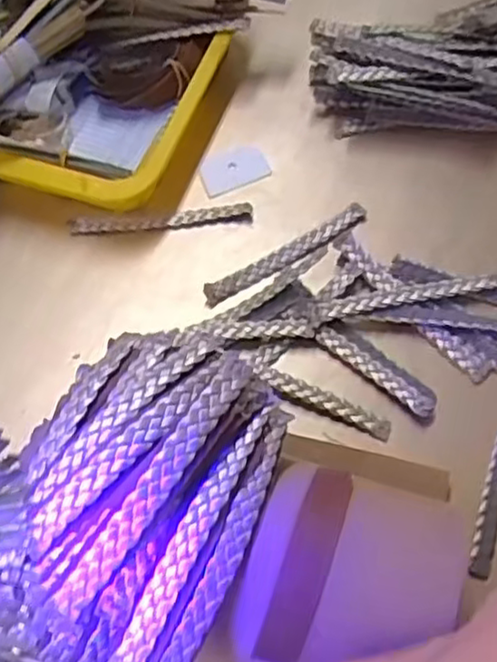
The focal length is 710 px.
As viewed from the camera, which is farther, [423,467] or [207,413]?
[423,467]

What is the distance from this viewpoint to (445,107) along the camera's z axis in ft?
1.81

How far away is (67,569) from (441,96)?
44.5 cm

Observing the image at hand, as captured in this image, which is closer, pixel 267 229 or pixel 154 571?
pixel 154 571

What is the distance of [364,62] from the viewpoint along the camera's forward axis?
1.851ft

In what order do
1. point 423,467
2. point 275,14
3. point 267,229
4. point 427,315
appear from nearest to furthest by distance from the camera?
point 423,467 < point 427,315 < point 267,229 < point 275,14

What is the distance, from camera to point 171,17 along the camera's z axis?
22.66 inches

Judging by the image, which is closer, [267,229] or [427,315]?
[427,315]

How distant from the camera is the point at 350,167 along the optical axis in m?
0.55

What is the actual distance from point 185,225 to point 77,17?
18.4cm

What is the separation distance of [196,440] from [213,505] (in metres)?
0.03

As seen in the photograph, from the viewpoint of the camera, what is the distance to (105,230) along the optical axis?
519 millimetres

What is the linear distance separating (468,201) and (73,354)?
30.8 cm

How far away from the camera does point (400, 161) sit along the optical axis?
553mm

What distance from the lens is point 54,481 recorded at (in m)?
0.29

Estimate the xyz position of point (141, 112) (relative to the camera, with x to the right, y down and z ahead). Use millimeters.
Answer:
(-87, -176, 576)

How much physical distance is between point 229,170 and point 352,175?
9.4 centimetres

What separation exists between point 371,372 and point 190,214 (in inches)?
7.03

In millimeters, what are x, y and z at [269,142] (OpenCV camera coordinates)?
(16, -148, 563)

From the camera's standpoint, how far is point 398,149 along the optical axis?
21.98 inches

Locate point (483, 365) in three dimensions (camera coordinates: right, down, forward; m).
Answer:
(0.152, 0.023, 0.462)

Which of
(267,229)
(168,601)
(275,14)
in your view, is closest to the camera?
(168,601)

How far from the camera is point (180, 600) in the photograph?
27.5 cm
